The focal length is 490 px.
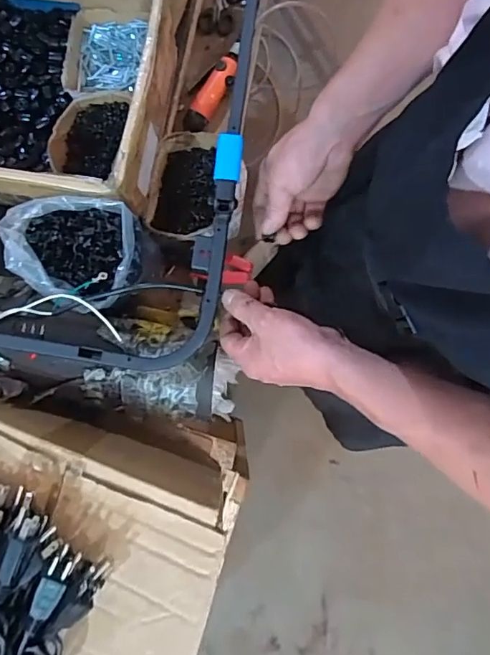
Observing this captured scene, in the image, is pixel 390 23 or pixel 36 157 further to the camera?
pixel 36 157

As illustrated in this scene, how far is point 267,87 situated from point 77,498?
1.30m

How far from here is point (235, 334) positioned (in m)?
0.56

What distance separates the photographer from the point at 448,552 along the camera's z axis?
146.2 cm

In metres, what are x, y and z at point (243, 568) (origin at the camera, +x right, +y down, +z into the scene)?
(-0.025, 0.562, 1.433)

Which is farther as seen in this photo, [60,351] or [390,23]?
[60,351]

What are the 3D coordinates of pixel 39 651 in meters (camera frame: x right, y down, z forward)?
(-0.186, 0.268, 0.492)

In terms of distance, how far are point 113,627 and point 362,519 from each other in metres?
1.03

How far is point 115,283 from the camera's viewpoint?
596mm

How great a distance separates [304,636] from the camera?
4.768 ft

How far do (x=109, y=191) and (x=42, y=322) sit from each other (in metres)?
0.18

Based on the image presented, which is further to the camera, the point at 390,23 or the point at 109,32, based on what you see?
the point at 109,32

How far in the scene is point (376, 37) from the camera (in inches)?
16.84

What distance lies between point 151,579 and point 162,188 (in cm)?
51.2

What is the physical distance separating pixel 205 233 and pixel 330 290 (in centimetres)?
19.5

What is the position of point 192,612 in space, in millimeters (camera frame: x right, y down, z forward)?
(-56, 243, 522)

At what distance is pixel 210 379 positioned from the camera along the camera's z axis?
0.58 meters

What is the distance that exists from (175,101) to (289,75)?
78.0 cm

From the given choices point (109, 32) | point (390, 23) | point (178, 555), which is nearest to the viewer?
point (390, 23)

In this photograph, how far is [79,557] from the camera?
51.5cm

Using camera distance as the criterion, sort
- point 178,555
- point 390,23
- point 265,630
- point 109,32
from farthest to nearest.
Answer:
point 265,630 → point 109,32 → point 178,555 → point 390,23

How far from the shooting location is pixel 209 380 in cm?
58.4

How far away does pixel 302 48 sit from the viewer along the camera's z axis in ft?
4.81
